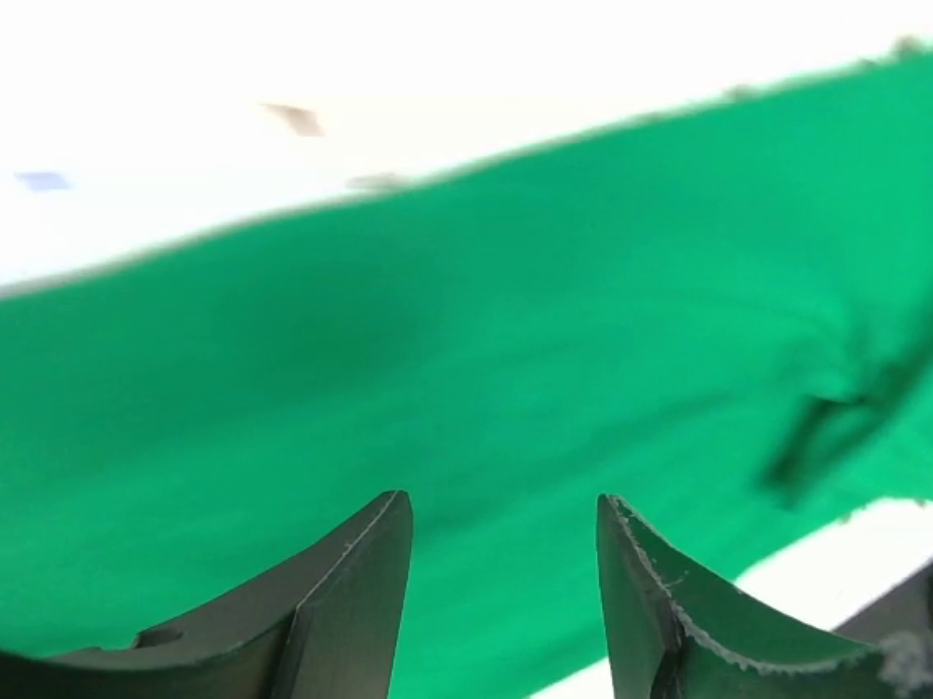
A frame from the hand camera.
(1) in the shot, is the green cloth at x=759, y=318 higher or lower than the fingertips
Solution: Higher.
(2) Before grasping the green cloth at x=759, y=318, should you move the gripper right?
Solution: Yep.
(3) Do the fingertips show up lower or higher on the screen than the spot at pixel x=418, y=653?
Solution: Higher.
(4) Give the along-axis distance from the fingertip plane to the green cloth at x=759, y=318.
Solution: 102 mm.
